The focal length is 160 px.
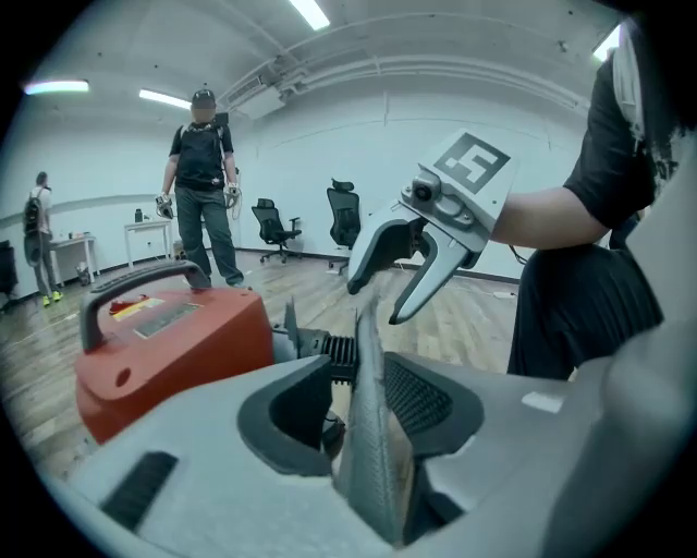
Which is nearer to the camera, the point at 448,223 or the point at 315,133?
the point at 448,223

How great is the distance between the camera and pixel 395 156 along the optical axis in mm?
2082

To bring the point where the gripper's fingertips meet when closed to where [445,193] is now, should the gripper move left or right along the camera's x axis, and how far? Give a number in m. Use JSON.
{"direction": "right", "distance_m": 0.083}

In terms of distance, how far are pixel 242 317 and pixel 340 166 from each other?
2.994m

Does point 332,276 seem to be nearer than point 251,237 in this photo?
Yes

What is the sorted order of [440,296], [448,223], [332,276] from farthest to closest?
1. [332,276]
2. [440,296]
3. [448,223]

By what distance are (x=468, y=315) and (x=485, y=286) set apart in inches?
42.13

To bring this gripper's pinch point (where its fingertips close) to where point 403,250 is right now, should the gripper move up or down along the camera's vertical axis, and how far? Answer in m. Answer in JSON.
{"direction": "up", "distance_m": 0.087}

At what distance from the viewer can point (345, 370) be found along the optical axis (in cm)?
14.2

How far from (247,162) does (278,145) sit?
1.057m

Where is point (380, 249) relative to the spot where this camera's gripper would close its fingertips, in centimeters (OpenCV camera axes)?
(2.4, -8.4, 6.5)

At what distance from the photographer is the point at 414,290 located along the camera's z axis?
0.138 metres

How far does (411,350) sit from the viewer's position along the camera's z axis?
725 mm

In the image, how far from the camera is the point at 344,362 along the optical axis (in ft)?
0.473

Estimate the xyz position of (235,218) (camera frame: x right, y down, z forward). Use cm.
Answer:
(-301.7, -155.3, 367.5)

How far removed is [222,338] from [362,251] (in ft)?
0.476

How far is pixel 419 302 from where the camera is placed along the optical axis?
0.134 m

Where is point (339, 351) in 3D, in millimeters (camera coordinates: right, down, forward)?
(-11, 72, 152)

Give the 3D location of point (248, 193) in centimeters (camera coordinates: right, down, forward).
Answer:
(-244.9, -202.7, 333.8)

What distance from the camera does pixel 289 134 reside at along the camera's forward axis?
8.428 feet

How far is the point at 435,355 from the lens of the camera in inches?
26.48

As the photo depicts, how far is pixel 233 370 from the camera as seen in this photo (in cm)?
9.3

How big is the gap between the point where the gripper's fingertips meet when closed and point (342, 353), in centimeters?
4.7

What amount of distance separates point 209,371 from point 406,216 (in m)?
0.210

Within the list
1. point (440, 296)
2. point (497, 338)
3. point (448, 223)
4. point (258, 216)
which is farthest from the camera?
point (258, 216)

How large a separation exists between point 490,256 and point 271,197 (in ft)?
13.493

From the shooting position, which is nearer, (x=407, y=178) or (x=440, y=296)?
(x=440, y=296)
